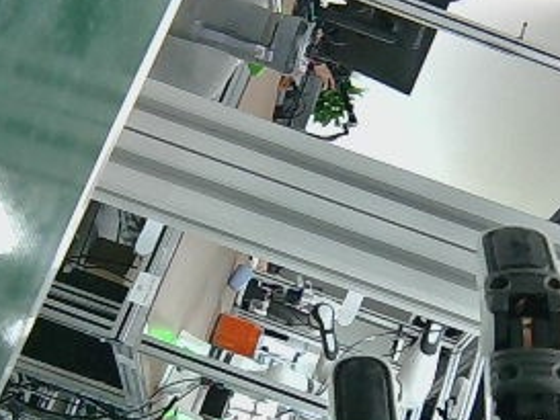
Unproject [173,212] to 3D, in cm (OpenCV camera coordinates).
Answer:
(-5.1, 0.1, 46.4)

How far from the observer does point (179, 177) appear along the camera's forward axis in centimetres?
46.2

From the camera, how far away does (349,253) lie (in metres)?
0.451

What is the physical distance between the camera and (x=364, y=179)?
0.464 m

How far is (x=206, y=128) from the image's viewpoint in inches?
18.56

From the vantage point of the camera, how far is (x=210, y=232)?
0.470 m

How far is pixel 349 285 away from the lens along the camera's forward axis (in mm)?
461

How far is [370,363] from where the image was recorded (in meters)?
0.237

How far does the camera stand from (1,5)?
152 mm

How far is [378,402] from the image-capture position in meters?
0.230
